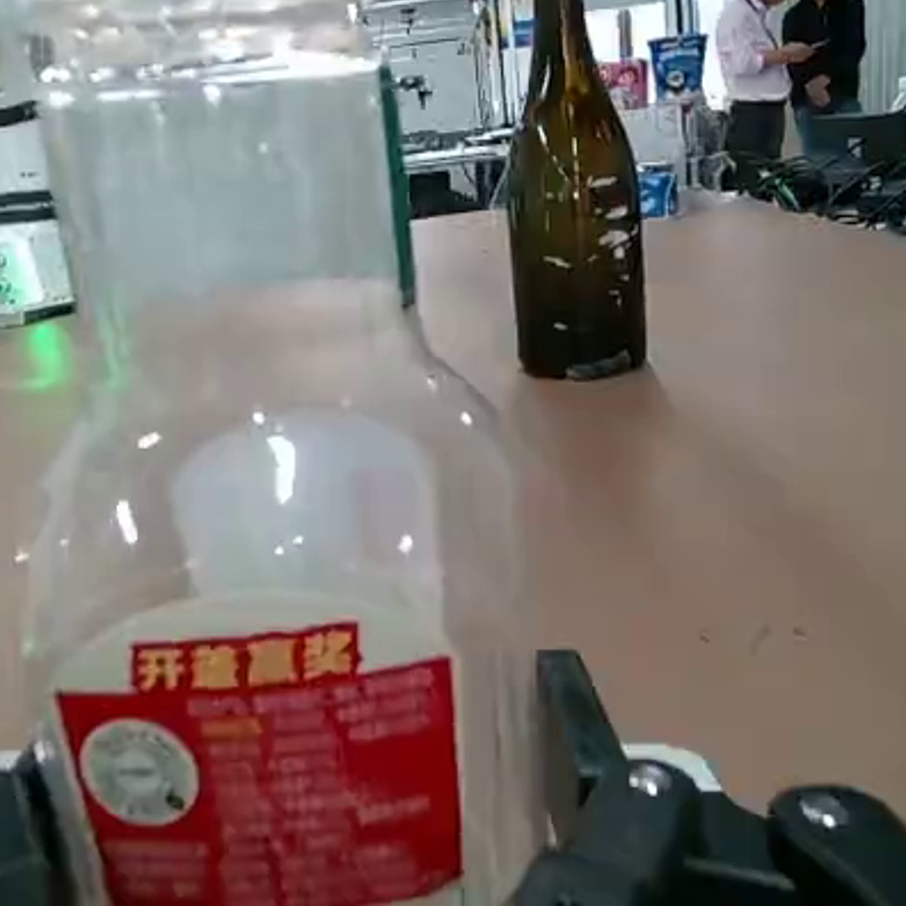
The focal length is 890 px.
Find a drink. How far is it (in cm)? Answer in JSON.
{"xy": [282, 676], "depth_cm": 8.9}
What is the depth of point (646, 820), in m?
0.094
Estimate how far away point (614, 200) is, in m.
0.547
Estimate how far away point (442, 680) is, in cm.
9.4
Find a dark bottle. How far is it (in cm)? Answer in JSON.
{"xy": [577, 186], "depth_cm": 54.6}
